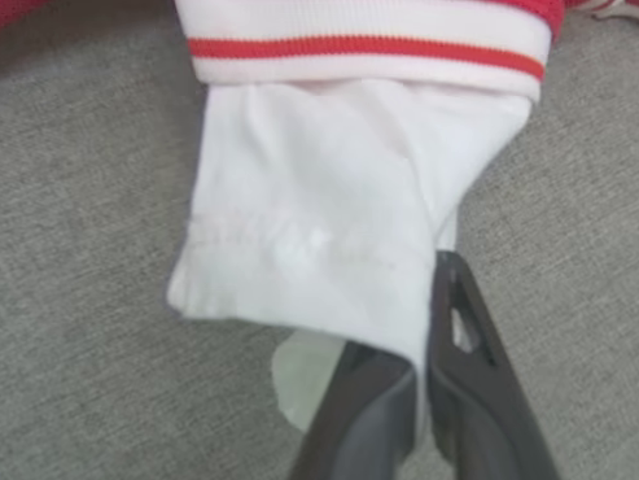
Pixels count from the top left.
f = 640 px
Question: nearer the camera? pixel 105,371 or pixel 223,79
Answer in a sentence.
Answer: Comparing pixel 105,371 and pixel 223,79, the smaller distance from the camera belongs to pixel 223,79.

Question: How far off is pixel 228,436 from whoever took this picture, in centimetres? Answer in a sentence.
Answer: In this image, the depth of pixel 228,436 is roughly 14.7 centimeters.

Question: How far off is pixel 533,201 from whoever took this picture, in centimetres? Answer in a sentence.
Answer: From the viewpoint of this photo, pixel 533,201 is 17.2 centimeters away.

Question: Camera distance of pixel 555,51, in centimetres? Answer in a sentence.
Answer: In camera coordinates, pixel 555,51 has a depth of 18.1 centimeters.

